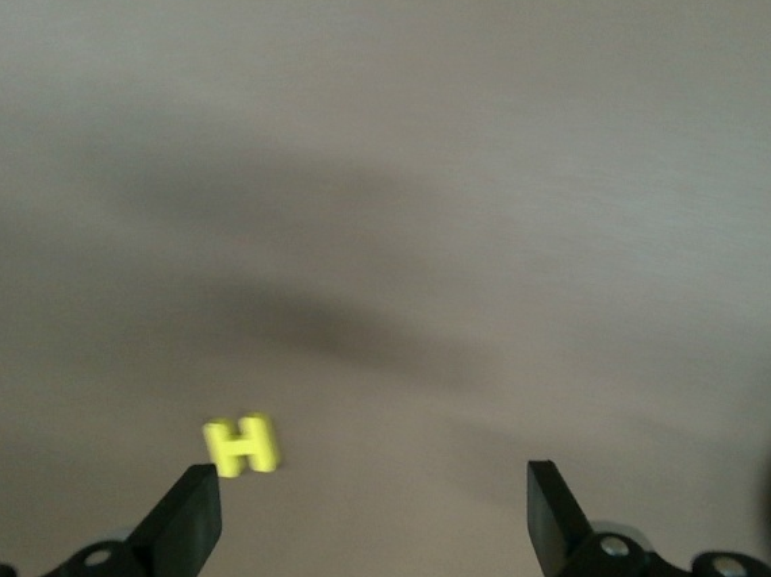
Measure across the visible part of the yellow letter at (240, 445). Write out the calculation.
Physical size ≈ 3.5 cm
Edges: (209, 450), (275, 440)
Size in pixels = √((275 − 209)² + (450 − 440)²) = 67 px
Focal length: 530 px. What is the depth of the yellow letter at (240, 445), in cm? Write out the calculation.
Depth = focal length × physical size ÷ size in pixels = 530 × 3.5 ÷ 67 = 27.7 cm
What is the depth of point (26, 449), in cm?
29.3
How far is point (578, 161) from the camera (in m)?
0.25
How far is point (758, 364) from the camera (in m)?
0.26
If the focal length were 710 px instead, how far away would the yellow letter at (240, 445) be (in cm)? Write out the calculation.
Depth = focal length × physical size ÷ size in pixels = 710 × 3.5 ÷ 67 = 37.1 cm
